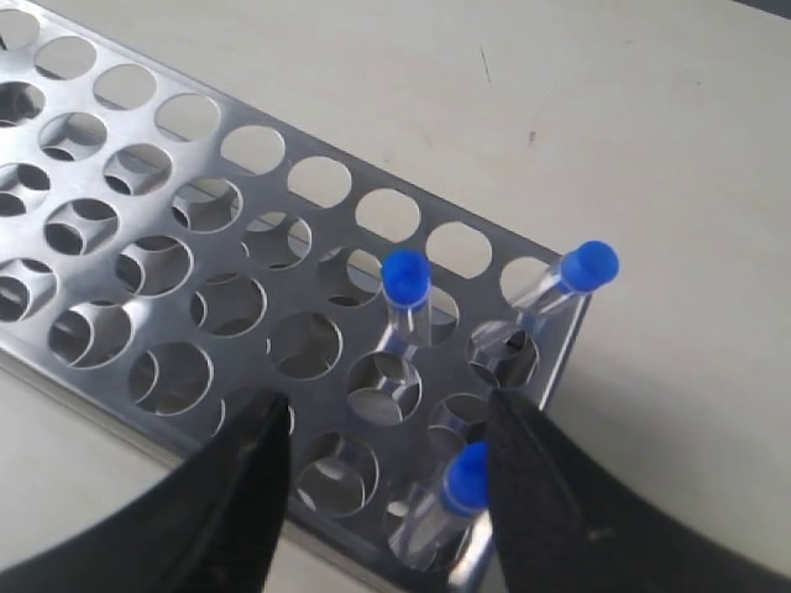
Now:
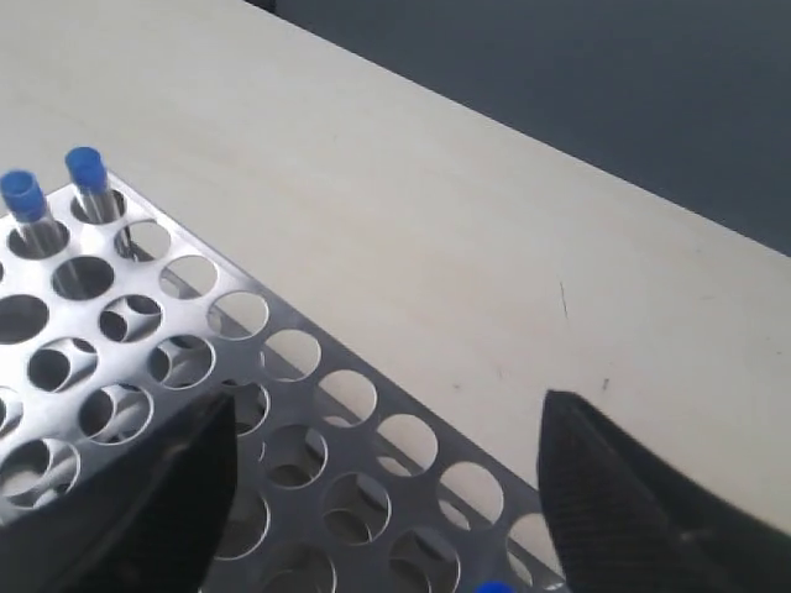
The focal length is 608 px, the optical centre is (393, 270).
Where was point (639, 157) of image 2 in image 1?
out of view
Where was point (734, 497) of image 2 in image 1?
[656, 216]
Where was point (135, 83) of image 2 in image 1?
out of view
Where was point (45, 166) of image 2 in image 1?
out of view
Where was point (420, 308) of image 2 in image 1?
[341, 91]
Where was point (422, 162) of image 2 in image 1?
out of view
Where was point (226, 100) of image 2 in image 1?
out of view
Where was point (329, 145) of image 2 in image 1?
out of view
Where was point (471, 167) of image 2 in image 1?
out of view
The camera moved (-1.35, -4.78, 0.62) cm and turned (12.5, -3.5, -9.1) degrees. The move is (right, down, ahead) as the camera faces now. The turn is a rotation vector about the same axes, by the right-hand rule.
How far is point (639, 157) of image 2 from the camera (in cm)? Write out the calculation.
In image 1: out of view, so can't triangulate
Estimated depth ~ 72.9 cm
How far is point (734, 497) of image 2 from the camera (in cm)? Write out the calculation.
In image 1: (656, 216)
Lens distortion: small
With the camera's turn undone = (656, 216) rotated by (-12.5, 3.5, 9.1) degrees = (700, 396)
Disparity in y = 396 - 497 = -101 px
Pixels from centre = 396 - 270 = 126 px
Depth = (focal length * move down - pixels from centre * move ahead) / disparity = (608 * (-4.78) - 126 * 0.62) / (-101) = (-2906.24 - 78.12) / (-101) = -2984.36 / (-101) = 29.5 cm
